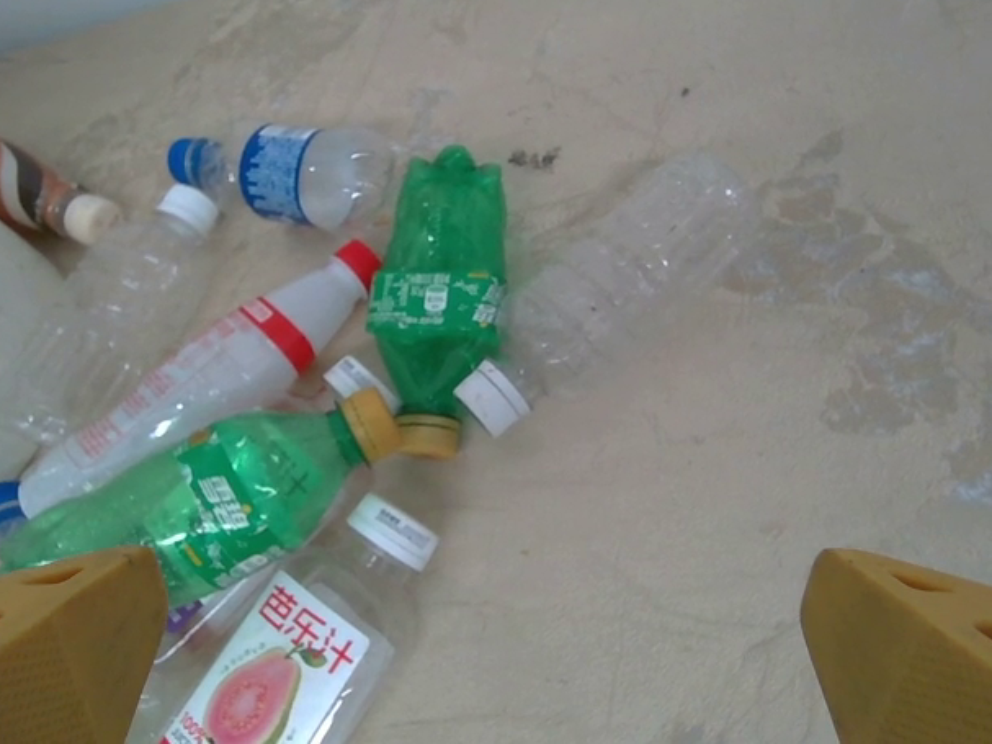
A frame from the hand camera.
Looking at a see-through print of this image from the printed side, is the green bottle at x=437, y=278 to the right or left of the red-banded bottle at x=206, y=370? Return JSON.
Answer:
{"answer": "right"}
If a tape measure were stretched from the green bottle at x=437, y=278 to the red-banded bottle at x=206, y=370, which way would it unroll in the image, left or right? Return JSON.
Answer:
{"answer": "left"}
